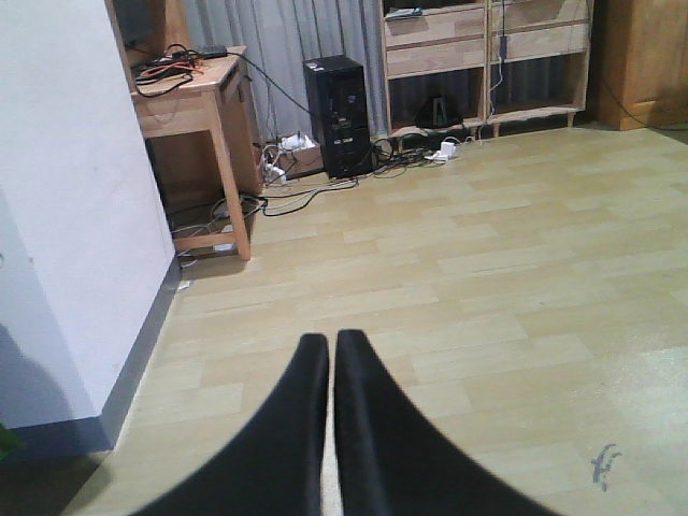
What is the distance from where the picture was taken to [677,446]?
1.150 metres

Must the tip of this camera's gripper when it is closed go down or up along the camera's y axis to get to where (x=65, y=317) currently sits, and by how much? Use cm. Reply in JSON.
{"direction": "down", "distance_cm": 15.6}

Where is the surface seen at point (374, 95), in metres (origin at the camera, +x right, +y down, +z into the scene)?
(0.283, -0.909, 3.433)

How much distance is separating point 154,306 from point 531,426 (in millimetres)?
1202

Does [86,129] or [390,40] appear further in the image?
[390,40]

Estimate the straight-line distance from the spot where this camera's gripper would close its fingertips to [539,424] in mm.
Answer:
1301

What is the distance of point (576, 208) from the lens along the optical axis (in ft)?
7.423

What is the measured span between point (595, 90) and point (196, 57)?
2.381 m

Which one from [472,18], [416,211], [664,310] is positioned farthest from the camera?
[472,18]

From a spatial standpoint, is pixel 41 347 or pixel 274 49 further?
pixel 274 49

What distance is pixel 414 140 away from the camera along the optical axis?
331.1cm

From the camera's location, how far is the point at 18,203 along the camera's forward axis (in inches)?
43.57

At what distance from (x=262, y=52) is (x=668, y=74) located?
232.1 centimetres

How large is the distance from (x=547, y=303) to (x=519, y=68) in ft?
7.312

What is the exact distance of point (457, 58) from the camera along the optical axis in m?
3.018

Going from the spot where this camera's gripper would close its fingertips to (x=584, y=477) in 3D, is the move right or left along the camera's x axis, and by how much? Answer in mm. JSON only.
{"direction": "right", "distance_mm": 526}

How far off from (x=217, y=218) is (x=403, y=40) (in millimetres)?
1430

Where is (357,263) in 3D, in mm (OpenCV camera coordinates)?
(103, 108, 2054)

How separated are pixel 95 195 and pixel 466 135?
239.2 centimetres

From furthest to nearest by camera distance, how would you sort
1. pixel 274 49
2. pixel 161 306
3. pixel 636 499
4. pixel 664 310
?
1. pixel 274 49
2. pixel 161 306
3. pixel 664 310
4. pixel 636 499

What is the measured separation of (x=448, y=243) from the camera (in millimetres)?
2119

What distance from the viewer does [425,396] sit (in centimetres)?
137.9

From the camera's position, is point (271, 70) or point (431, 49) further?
point (271, 70)

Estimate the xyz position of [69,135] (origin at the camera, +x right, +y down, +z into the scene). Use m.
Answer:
(-0.662, -0.254, 1.361)

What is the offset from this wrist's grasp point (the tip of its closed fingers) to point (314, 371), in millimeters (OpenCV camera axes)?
(-3, -6, -24)

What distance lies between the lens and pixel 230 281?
2.065 meters

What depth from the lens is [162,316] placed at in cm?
184.1
